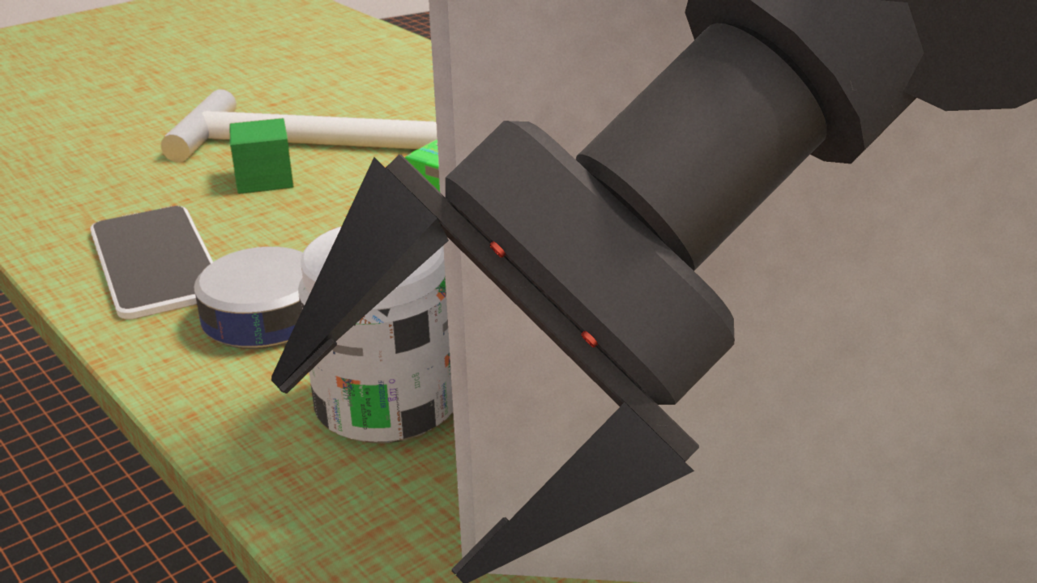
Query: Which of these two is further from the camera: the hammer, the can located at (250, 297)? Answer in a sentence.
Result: From the camera's viewpoint, the farther of the hammer and the can located at (250, 297) is the hammer.
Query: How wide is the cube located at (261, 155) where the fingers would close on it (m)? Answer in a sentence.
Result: The real-world width of the cube located at (261, 155) is close to 0.046 m.
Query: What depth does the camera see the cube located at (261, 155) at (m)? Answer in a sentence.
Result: The distance between the lens and the cube located at (261, 155) is 0.945 m.
